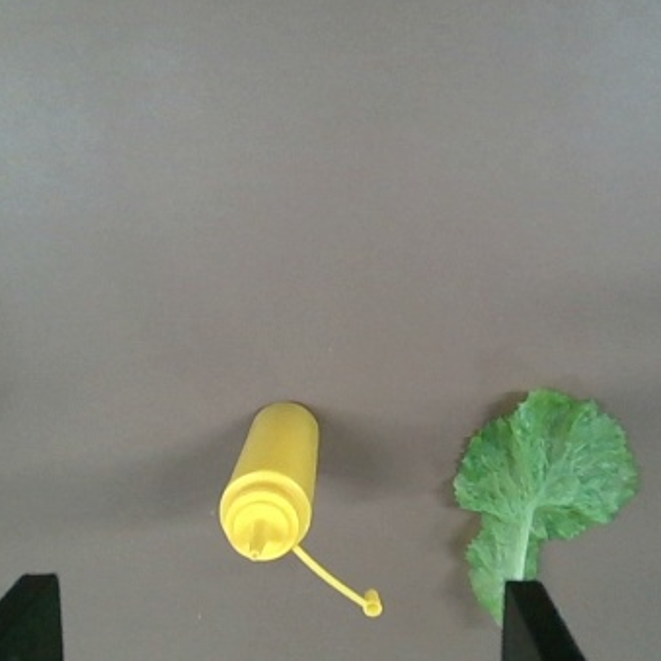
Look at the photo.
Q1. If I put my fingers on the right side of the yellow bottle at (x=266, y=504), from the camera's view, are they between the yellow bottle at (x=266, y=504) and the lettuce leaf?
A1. yes

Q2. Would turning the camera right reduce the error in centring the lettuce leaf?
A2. yes

